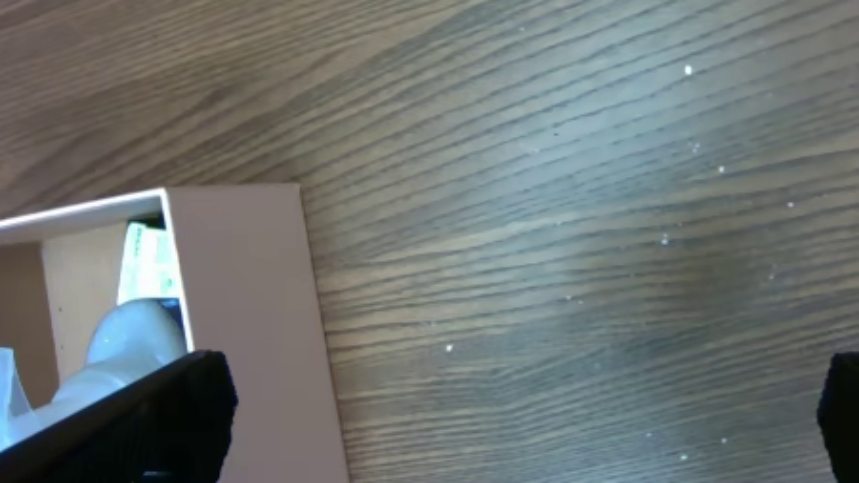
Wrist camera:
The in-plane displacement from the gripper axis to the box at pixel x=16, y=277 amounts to 30.2 cm to the left and 14.5 cm down.
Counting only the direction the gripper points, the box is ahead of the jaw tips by 23.1 cm.
